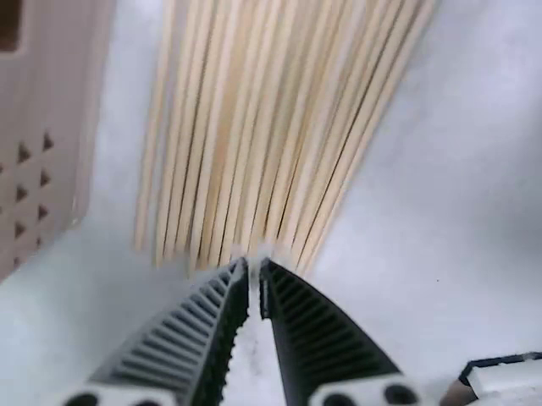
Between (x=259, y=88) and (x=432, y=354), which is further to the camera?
(x=432, y=354)

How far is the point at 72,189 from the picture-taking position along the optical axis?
185mm

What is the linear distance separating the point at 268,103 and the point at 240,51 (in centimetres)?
2.4

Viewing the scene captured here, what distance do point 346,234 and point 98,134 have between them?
0.13m

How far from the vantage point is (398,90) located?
168 mm

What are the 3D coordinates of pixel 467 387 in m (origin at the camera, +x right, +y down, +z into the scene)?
(0.127, 0.118, 0.239)

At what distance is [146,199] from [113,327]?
0.09 m

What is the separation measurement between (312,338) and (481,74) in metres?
0.14

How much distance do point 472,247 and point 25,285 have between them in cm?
24.7

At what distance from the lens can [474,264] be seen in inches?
8.21

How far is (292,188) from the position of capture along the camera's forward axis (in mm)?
189

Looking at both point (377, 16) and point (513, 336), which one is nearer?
point (377, 16)

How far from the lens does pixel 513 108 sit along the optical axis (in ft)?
0.57

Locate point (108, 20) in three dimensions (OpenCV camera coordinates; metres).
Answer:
(-0.062, -0.072, 0.157)

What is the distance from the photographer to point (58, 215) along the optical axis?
0.18 meters

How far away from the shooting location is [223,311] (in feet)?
0.36

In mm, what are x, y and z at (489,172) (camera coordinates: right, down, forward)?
(109, -13, 186)

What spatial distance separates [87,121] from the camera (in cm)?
17.5

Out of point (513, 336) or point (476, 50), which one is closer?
point (476, 50)

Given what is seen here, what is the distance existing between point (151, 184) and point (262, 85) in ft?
0.24

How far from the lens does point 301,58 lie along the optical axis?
161 millimetres
